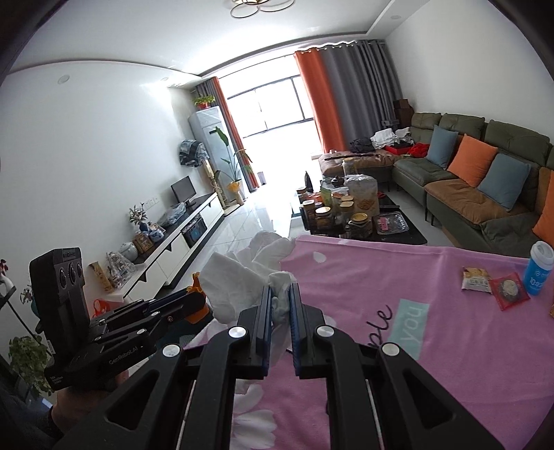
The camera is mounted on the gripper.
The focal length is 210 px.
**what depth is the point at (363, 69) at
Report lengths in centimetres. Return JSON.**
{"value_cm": 241.6}

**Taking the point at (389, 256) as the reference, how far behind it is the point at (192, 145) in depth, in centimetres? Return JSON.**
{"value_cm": 237.4}

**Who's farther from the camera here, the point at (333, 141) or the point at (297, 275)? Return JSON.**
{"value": "point at (333, 141)"}

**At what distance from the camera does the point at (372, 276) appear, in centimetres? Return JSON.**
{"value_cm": 33.0}

